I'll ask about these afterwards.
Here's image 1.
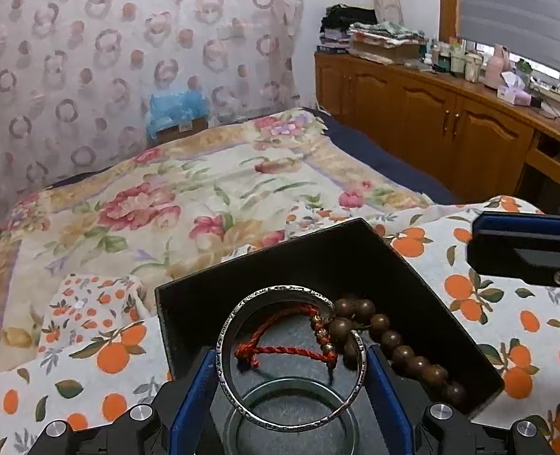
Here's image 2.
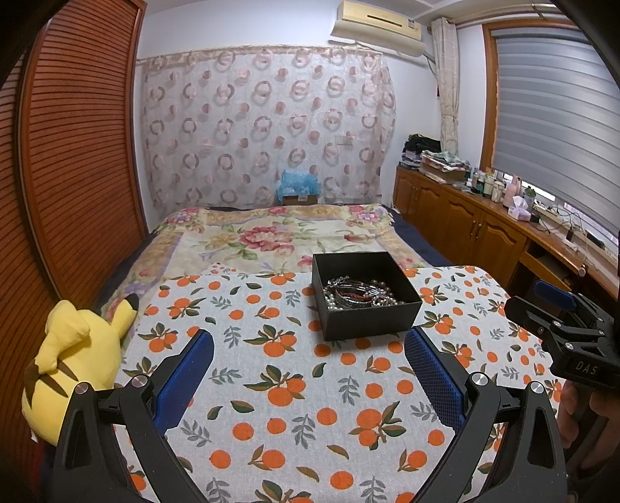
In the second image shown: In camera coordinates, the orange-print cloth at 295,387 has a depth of 0.24 m.
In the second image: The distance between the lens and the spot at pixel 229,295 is 0.36 m.
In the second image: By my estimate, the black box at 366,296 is 0.35 m from the camera.
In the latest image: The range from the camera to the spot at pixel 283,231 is 1.23 m.
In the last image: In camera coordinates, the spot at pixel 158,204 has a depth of 1.90 m.
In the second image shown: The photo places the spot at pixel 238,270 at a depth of 0.91 m.
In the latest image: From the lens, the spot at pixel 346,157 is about 2.02 m away.
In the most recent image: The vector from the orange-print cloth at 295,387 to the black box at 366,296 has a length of 0.17 m.
